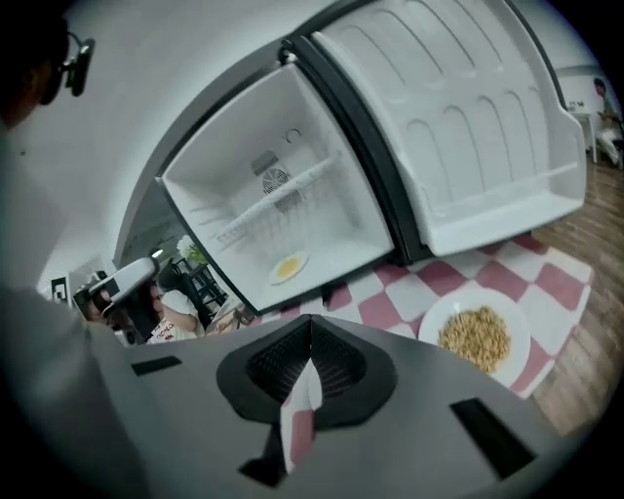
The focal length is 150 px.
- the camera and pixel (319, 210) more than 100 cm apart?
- No
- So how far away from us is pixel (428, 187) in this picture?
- 18 cm
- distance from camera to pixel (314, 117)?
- 25 cm
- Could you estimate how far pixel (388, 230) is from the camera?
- 28 cm
